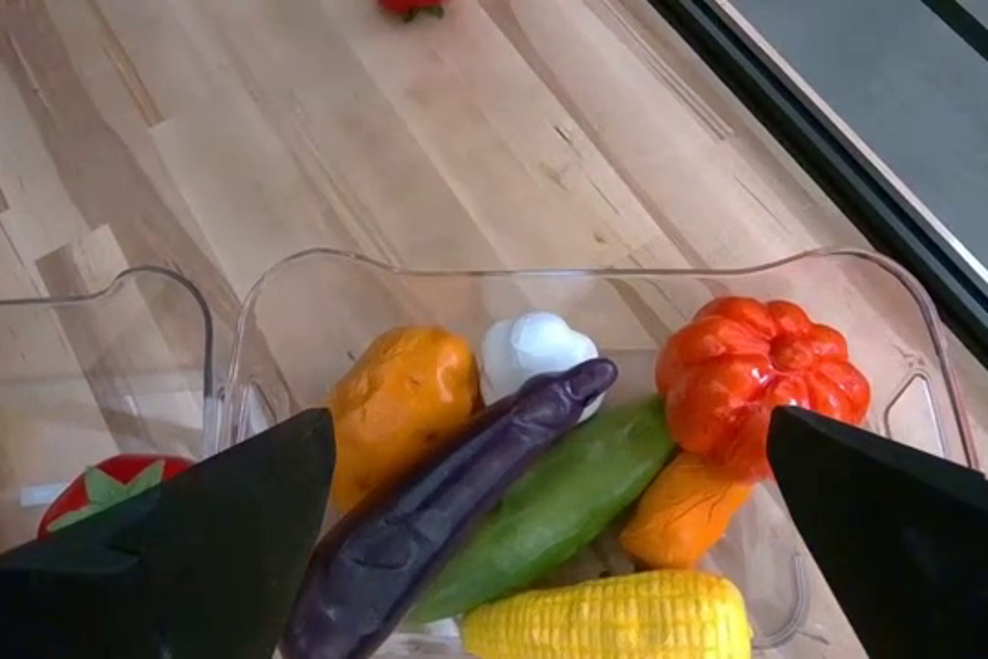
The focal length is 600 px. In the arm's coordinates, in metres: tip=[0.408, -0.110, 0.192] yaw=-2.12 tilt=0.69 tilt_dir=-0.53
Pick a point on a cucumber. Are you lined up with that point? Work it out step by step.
Cucumber: at (551, 504)
Going straight down, the gripper lands at: (537, 495)
Gap right in the picture ~ 0.006 m
Gap up in the picture ~ -0.004 m
Picture right, in the arm's axes = (cos(yaw), sin(yaw)) = (cos(-2.12), sin(-2.12)) = (-0.522, -0.853)
Picture up, in the arm's axes = (-sin(yaw), cos(yaw)) = (0.853, -0.522)
Move = gap right * picture right + gap up * picture up = 0.006 * (-0.522, -0.853) + (-0.004) * (0.853, -0.522) = (-0.007, -0.003) m
New position = tip + move = (0.408, -0.110) + (-0.007, -0.003) = (0.401, -0.113) m
Length of the move = sqrt((-0.007)**2 + (-0.003)**2) = 0.008 m
Lined up (within 0.02 m)? 0.008 < 0.02, so yes
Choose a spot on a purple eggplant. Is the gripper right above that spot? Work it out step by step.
Purple eggplant: at (461, 484)
Going straight down, the gripper lands at: (537, 495)
Gap right in the picture ~ -0.030 m
Gap up in the picture ~ 0.001 m
Picture right, in the arm's axes = (cos(yaw), sin(yaw)) = (cos(-2.12), sin(-2.12)) = (-0.522, -0.853)
Picture up, in the arm's axes = (-sin(yaw), cos(yaw)) = (0.853, -0.522)
Move = gap right * picture right + gap up * picture up = -0.030 * (-0.522, -0.853) + 0.001 * (0.853, -0.522) = (0.017, 0.025) m
New position = tip + move = (0.408, -0.110) + (0.017, 0.025) = (0.425, -0.085) m
Length of the move = sqrt(0.017**2 + 0.025**2) = 0.030 m
Lined up (within 0.02 m)? 0.030 >= 0.02, so no
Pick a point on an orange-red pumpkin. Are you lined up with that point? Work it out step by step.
Orange-red pumpkin: at (762, 374)
Going straight down, the gripper lands at: (537, 495)
Gap right in the picture ~ 0.084 m
Gap up in the picture ~ 0.041 m
Picture right, in the arm's axes = (cos(yaw), sin(yaw)) = (cos(-2.12), sin(-2.12)) = (-0.522, -0.853)
Picture up, in the arm's axes = (-sin(yaw), cos(yaw)) = (0.853, -0.522)
Move = gap right * picture right + gap up * picture up = 0.084 * (-0.522, -0.853) + 0.041 * (0.853, -0.522) = (-0.009, -0.093) m
New position = tip + move = (0.408, -0.110) + (-0.009, -0.093) = (0.399, -0.203) m
Length of the move = sqrt((-0.009)**2 + (-0.093)**2) = 0.093 m
Lined up (within 0.02 m)? 0.093 >= 0.02, so no
